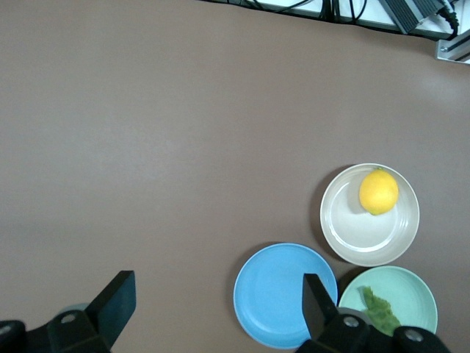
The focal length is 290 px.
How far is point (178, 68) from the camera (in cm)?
56.0
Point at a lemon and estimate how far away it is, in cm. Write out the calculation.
Position in the image: (378, 190)
Endpoints: (363, 208), (393, 178)
Span in pixels = √((393 − 363)² + (208 − 178)²) = 42 px
Physical span ≈ 7.5 cm
Depth = focal length × physical span ÷ span in pixels = 290 × 7.5 ÷ 42 = 51.8 cm
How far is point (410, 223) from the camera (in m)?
0.56
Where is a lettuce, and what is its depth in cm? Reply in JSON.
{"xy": [381, 309], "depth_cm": 55.0}
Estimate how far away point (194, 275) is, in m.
0.55
